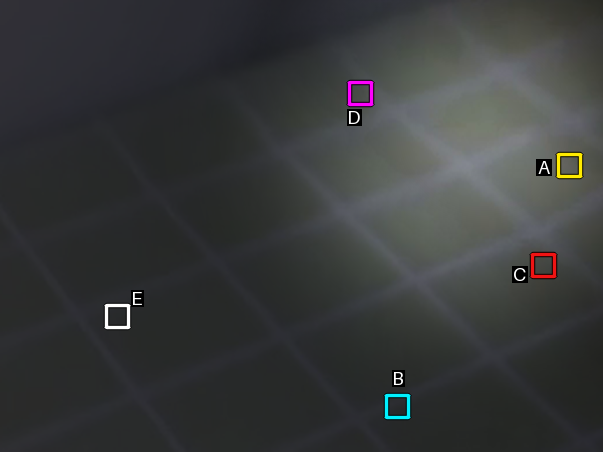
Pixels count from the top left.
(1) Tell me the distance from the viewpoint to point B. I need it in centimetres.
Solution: 41.4 cm
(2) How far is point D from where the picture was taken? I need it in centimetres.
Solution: 55.2 cm
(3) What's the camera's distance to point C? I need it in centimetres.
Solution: 46.6 cm
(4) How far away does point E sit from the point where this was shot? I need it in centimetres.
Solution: 44.7 cm
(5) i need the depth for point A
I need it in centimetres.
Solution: 51.0 cm
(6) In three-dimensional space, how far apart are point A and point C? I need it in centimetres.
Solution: 5.8 cm
